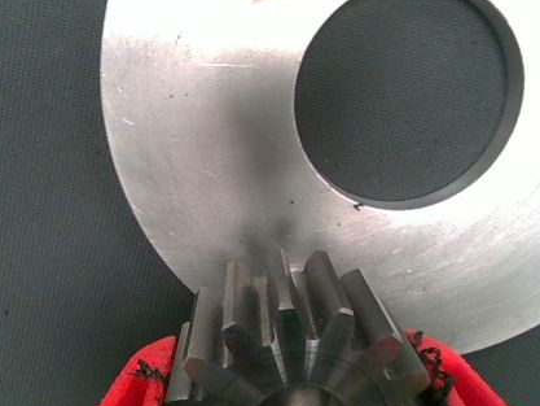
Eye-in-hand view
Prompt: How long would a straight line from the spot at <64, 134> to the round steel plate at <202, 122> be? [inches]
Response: 1.4

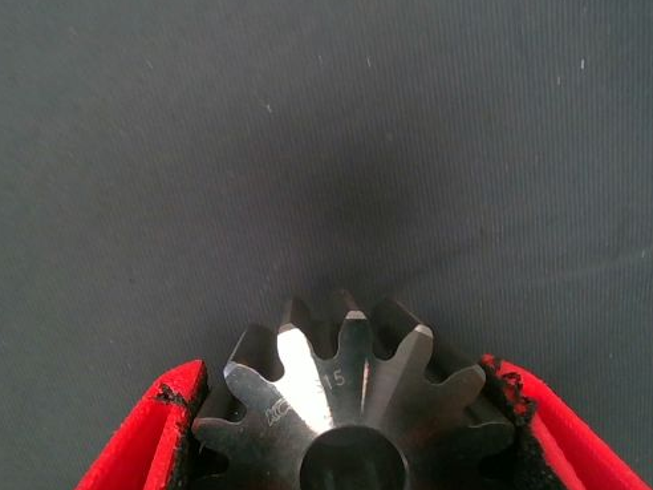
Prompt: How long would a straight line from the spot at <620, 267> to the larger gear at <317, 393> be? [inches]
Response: 4.5

